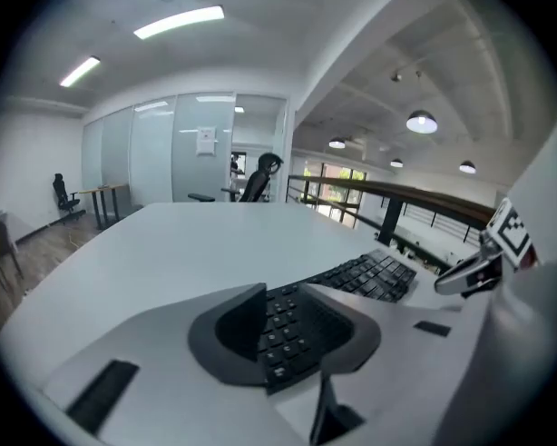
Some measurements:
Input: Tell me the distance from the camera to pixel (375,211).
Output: Approximately 5.39 metres.
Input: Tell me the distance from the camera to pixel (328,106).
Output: Approximately 2.97 metres.
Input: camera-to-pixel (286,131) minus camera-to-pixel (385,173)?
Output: Approximately -3.02 metres.
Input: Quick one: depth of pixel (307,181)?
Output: Approximately 1.69 metres.
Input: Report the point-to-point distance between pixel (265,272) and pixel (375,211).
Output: Approximately 6.77 metres.
